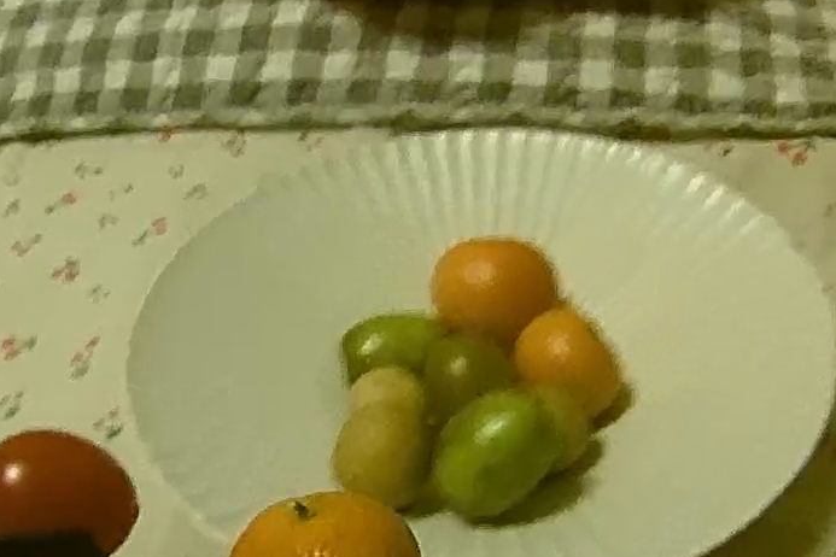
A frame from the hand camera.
(1) To bring the red tomato near column 46, row 480 to the green fruit near column 495, row 453, should the robot move it toward the left or the right side of the image?
Solution: right
(2) Direction in the image for moving the white ridged plate near column 717, row 317 to the red tomato near column 46, row 480? Answer up or down.
Solution: down
(3) Is the 6 cm opening of the gripper too small for the green fruit near column 495, row 453?
Solution: no
